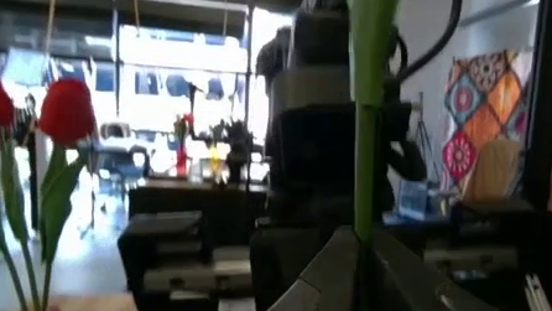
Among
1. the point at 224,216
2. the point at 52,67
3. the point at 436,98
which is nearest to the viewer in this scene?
the point at 224,216

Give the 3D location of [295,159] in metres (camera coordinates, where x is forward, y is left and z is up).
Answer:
(0.201, -0.010, -0.002)

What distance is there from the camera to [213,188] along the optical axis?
5.834ft

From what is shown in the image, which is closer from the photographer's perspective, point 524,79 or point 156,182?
point 156,182

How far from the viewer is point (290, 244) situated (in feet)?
0.548

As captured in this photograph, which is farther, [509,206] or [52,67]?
[52,67]

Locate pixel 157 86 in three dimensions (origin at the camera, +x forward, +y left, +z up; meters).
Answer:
(4.210, 1.157, 0.681)

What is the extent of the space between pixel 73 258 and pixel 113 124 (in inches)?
57.44

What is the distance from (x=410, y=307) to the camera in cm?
6.1

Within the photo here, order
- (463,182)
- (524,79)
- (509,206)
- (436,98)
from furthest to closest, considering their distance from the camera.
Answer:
(436,98) > (463,182) > (524,79) > (509,206)

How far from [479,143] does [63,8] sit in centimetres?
407.5

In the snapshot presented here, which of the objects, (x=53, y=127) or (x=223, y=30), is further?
(x=223, y=30)

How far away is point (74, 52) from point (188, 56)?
108.3cm

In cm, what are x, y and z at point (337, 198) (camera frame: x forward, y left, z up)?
(19.5, -3.1, -2.2)

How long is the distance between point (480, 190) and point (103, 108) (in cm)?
356.5

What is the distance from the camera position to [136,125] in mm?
4185

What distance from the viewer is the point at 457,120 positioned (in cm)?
319.1

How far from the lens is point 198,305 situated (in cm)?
19.1

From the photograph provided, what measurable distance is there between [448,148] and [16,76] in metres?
4.009

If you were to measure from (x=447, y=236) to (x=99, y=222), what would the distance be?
428.0 centimetres

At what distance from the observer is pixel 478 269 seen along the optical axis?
6.93 inches

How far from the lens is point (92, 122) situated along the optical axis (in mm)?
326

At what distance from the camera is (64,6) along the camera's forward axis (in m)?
4.259
